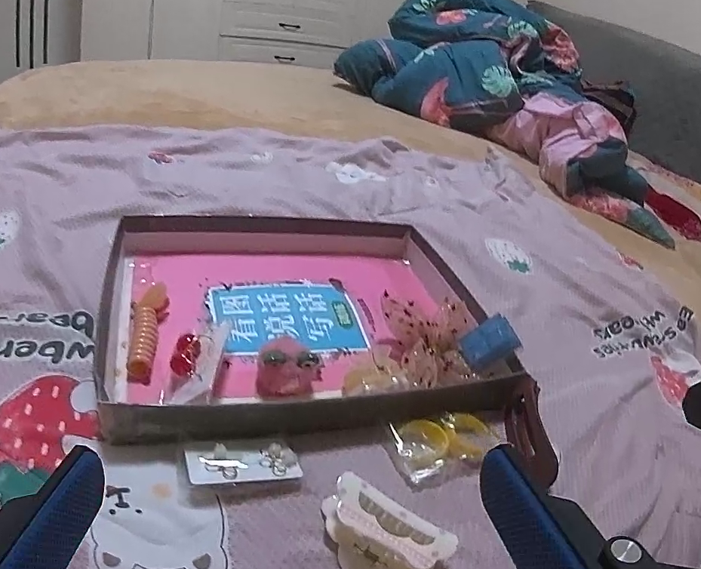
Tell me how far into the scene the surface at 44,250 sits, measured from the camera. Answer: ~0.356 m
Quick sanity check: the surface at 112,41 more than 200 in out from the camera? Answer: no
